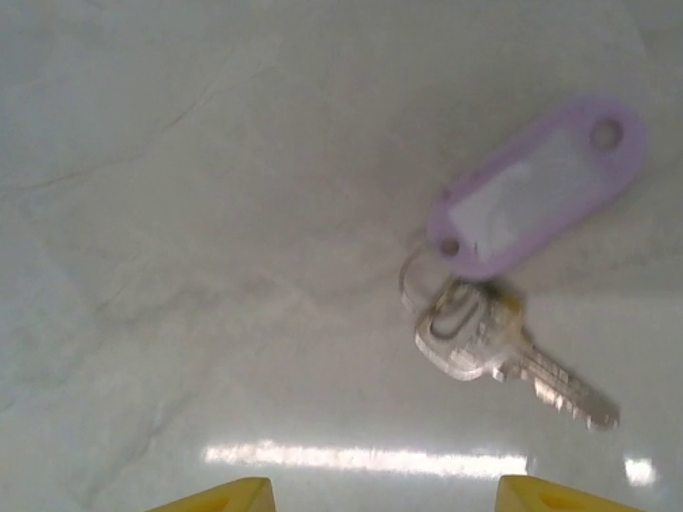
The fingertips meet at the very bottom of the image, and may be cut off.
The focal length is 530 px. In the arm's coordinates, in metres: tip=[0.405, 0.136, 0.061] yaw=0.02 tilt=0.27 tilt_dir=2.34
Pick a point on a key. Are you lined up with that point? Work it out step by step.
Key: pixel (503, 346)
Spot straight below the gripper: (415, 394)
Error right in the image: about 0.021 m
Error up in the image: about 0.015 m
Image right, in the arm's axes = (cos(yaw), sin(yaw)) = (cos(0.02), sin(0.02)) = (1.000, 0.020)
Image up, in the arm's axes = (-sin(yaw), cos(yaw)) = (-0.020, 1.000)
Move = error right * image right + error up * image up = 0.021 * (1.000, 0.020) + 0.015 * (-0.020, 1.000) = (0.021, 0.015) m
Target = tip + move = (0.405, 0.136) + (0.021, 0.015) = (0.426, 0.151) m
Length of the move = sqrt(0.021^2 + 0.015^2) = 0.026 m
Lined up (within 0.02 m)? 0.026 >= 0.02, so no
